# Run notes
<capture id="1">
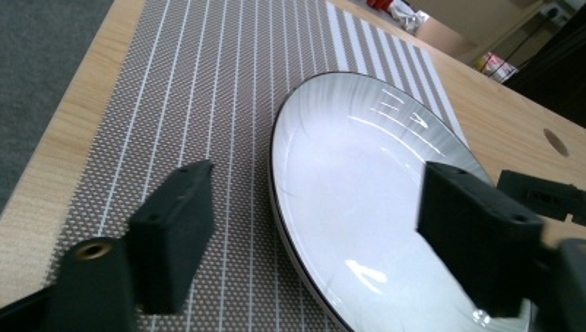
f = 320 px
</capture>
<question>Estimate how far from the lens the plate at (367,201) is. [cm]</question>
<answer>20.4 cm</answer>
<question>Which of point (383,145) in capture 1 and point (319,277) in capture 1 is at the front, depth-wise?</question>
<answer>Point (319,277) in capture 1</answer>
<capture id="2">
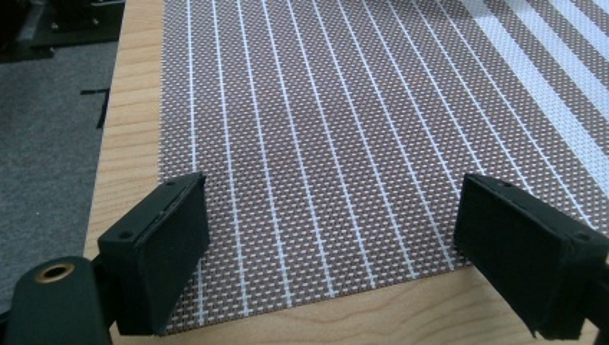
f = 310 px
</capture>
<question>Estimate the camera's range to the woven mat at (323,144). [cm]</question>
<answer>11.9 cm</answer>
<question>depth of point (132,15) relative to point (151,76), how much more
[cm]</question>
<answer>2.0 cm</answer>
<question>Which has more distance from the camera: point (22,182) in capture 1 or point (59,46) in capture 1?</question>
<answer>Point (59,46) in capture 1</answer>
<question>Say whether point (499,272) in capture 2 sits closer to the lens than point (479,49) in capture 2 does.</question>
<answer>Yes</answer>
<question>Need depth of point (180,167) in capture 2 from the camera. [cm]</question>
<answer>11.4 cm</answer>
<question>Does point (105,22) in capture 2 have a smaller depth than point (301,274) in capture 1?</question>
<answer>No</answer>
